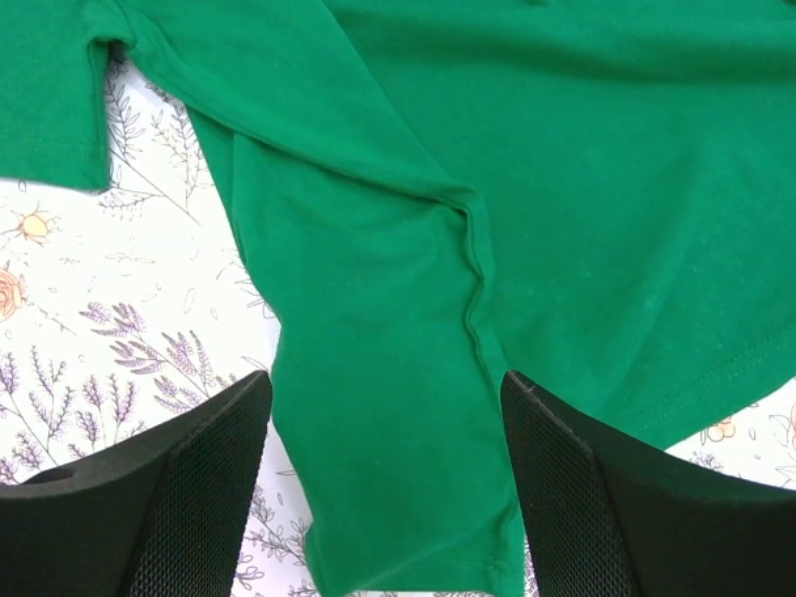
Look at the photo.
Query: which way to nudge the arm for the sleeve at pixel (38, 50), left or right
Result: Left
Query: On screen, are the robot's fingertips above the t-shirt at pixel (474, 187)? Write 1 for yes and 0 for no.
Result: 0
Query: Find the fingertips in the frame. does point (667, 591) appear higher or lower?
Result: Lower
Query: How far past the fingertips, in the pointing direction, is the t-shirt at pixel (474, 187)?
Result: Around 4.8 inches
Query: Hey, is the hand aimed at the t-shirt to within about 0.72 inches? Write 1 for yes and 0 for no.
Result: 0
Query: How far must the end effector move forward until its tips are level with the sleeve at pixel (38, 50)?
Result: Around 6.8 inches
